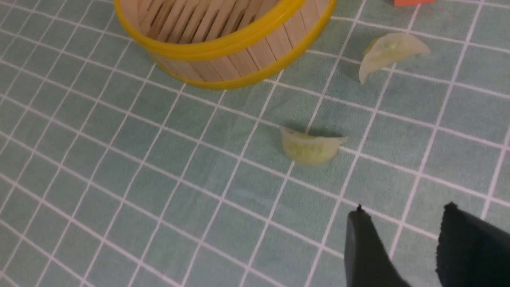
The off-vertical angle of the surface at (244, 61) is 1 degree.
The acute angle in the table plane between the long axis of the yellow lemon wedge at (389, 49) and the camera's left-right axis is 18 degrees.
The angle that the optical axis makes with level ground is 61 degrees.
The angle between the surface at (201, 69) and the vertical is 0 degrees.
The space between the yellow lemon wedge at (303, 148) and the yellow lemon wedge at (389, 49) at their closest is 0.06 meters.
